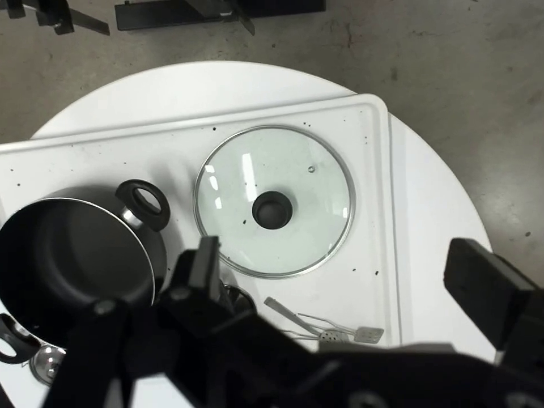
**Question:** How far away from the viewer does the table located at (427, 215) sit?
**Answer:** The depth is 24.8 in.

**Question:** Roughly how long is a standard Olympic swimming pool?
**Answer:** An Olympic swimming pool is 50 metres long.

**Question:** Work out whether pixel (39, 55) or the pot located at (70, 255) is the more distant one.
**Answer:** Pixel (39, 55) is deeper.

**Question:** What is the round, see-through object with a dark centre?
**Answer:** A glass lid

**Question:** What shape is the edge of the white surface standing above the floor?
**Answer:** Rounded

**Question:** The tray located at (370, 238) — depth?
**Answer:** It's about 25.4 in away.

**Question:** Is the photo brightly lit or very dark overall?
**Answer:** Fairly brightly lit

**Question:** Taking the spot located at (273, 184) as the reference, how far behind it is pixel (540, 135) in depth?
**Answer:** 25.2 in farther.

